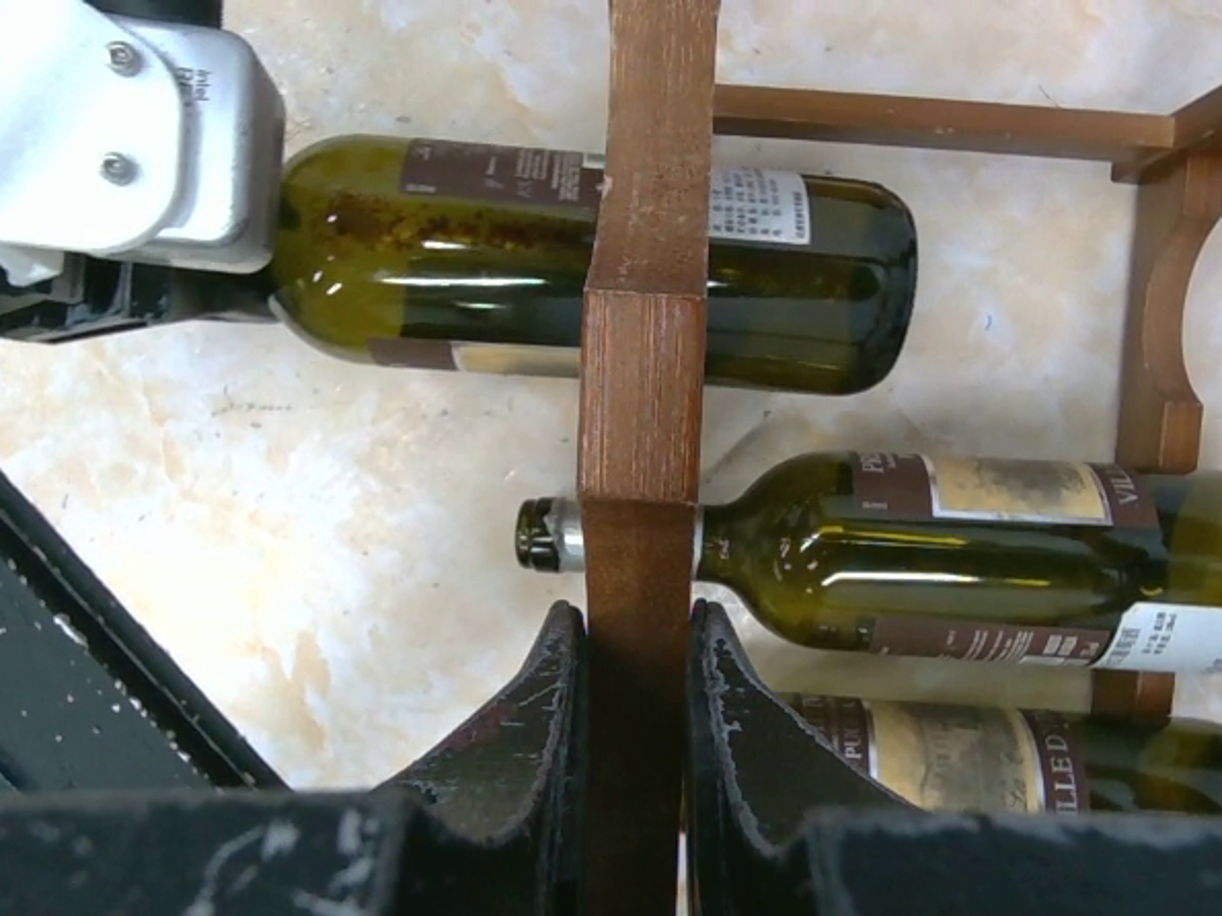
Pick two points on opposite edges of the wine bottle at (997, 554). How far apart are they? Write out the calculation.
Physical size ≈ 6.9 cm
Endpoints: (992, 660), (1003, 461)
Size in the image = √((1003 − 992)² + (660 − 461)²) = 199 px
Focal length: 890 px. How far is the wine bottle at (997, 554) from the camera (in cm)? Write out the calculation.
Distance from the camera = focal length × physical size ÷ size in the image = 890 × 6.9 ÷ 199 = 30.9 cm
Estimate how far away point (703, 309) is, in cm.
10.9
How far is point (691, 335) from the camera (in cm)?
10.9
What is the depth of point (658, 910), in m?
0.12
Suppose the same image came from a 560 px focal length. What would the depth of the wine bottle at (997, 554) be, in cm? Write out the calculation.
Distance from the camera = focal length × physical size ÷ size in the image = 560 × 6.9 ÷ 199 = 19.4 cm
